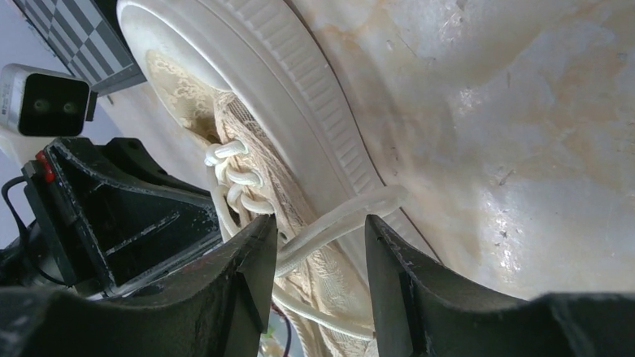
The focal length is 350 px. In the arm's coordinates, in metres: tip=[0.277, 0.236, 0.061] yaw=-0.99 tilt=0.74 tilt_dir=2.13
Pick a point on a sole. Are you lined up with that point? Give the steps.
Sole: pixel (214, 19)
Spot straight below the gripper: (318, 218)
Error right in the image: about -0.060 m
Error up in the image: about 0.063 m
Image right, in the arm's axes = (cos(yaw), sin(yaw)) = (cos(-0.99), sin(-0.99)) = (0.549, -0.836)
Image up, in the arm's axes = (-sin(yaw), cos(yaw)) = (0.836, 0.549)
Move = error right * image right + error up * image up = -0.060 * (0.549, -0.836) + 0.063 * (0.836, 0.549) = (0.020, 0.085) m
Goal = tip + move = (0.277, 0.236) + (0.020, 0.085) = (0.297, 0.321) m
Distance to move = sqrt(0.020^2 + 0.085^2) = 0.087 m
Lined up (within 0.02 m)? 0.087 >= 0.02, so no
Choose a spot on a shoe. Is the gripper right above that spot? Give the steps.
Shoe: pixel (225, 51)
Spot straight below the gripper: (318, 218)
Error right in the image: about -0.051 m
Error up in the image: about 0.055 m
Image right, in the arm's axes = (cos(yaw), sin(yaw)) = (cos(-0.99), sin(-0.99)) = (0.549, -0.836)
Image up, in the arm's axes = (-sin(yaw), cos(yaw)) = (0.836, 0.549)
Move = error right * image right + error up * image up = -0.051 * (0.549, -0.836) + 0.055 * (0.836, 0.549) = (0.018, 0.073) m
Goal = tip + move = (0.277, 0.236) + (0.018, 0.073) = (0.295, 0.309) m
Distance to move = sqrt(0.018^2 + 0.073^2) = 0.075 m
Lined up (within 0.02 m)? 0.075 >= 0.02, so no
